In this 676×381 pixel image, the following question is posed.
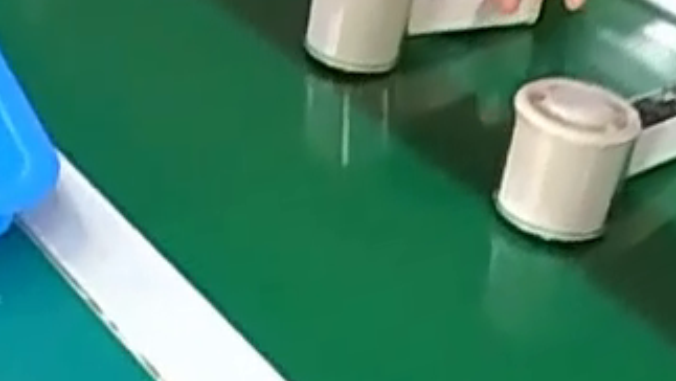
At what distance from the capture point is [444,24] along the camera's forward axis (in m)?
0.765

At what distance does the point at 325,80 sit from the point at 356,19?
38 mm

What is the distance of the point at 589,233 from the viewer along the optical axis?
1.983ft

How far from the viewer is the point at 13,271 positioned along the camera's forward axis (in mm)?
551

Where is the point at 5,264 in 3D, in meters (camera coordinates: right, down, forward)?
(-0.141, 0.032, 0.552)

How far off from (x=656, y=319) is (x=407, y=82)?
0.244 m

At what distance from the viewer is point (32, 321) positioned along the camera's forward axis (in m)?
0.527

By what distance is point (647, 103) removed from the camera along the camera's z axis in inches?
26.08

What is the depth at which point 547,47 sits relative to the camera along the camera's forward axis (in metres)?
0.816

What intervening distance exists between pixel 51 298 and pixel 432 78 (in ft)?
1.039

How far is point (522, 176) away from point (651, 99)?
0.113 meters

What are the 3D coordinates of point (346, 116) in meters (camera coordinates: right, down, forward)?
(0.005, -0.043, 0.760)

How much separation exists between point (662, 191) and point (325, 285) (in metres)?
0.910

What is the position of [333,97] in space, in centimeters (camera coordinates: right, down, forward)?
(-0.2, -5.4, 75.6)

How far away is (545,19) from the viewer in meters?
0.795

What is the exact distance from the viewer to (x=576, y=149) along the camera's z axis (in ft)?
1.957

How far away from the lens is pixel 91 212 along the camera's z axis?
596mm
